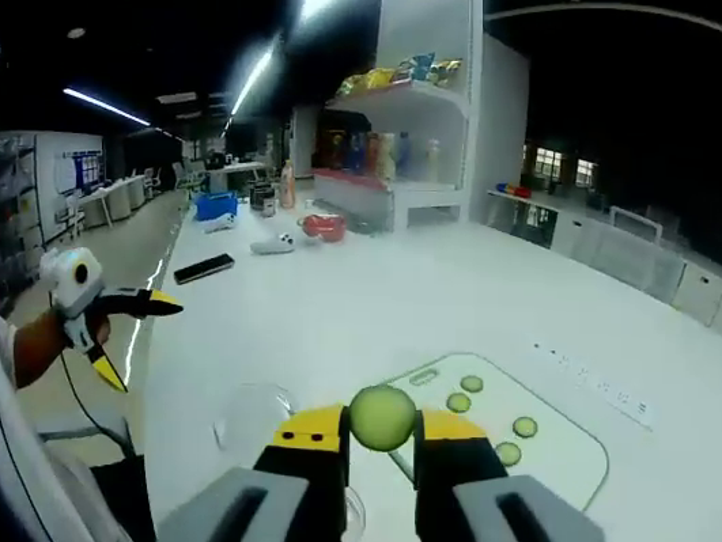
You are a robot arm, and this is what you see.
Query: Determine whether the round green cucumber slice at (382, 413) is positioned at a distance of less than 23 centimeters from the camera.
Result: Yes
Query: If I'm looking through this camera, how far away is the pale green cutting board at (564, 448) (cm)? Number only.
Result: 22
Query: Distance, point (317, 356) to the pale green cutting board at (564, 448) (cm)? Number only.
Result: 35
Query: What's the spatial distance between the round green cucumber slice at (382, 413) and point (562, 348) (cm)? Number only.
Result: 45
